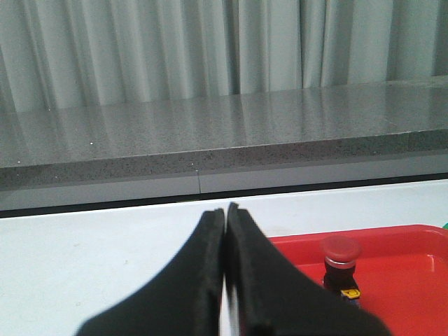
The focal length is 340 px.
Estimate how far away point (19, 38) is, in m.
1.10
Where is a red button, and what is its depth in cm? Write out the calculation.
Position in the image: (341, 248)
Opposite edges: (322, 248), (360, 248)
Size in pixels = 360 - 322 = 38 px
Actual size ≈ 3.5 cm
Depth = focal length * actual size / size in pixels = 340 * 3.5 / 38 = 31.3 cm
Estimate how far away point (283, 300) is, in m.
0.06
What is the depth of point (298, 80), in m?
1.17
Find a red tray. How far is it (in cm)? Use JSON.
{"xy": [402, 265], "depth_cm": 42.2}
